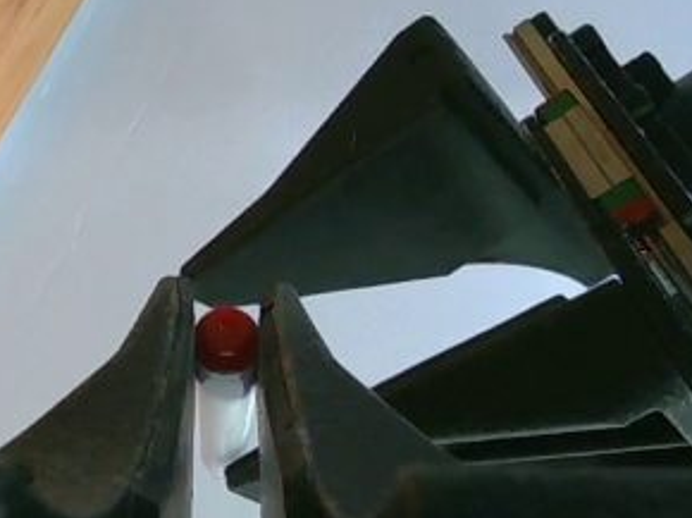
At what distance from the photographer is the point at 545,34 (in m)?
0.187

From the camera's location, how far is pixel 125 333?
77.4 cm

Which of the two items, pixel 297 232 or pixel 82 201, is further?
pixel 82 201

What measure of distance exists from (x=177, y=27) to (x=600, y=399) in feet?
2.292

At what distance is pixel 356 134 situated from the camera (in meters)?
0.195

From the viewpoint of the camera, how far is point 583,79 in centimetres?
17.4

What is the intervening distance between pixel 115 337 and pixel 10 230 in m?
0.127

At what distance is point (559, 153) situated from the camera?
16.9 cm

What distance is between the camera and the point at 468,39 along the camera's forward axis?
0.834 metres

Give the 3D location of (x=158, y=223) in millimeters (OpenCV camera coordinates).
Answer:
(-160, -31, 781)

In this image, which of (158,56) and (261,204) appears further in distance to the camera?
(158,56)

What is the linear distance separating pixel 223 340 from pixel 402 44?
93mm

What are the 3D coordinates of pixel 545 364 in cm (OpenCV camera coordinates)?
(3.2, 1.7, 15.6)

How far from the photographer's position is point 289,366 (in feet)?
0.344

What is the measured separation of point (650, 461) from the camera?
0.192 metres

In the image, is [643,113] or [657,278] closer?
[657,278]

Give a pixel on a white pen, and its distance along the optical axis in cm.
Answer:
(225,366), 13.0 cm

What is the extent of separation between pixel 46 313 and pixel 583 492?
0.773 meters
